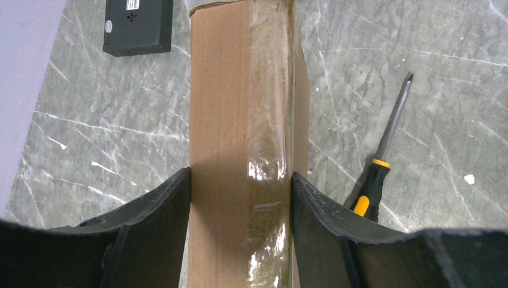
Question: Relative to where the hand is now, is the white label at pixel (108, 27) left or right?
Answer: left

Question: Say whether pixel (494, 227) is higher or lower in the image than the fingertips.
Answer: lower

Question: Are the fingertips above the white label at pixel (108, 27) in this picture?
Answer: no

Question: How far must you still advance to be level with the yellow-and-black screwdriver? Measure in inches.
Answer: approximately 1.6 inches

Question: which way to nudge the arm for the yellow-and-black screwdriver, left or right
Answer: right

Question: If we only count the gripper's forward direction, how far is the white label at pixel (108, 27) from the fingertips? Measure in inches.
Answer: approximately 11.3 inches

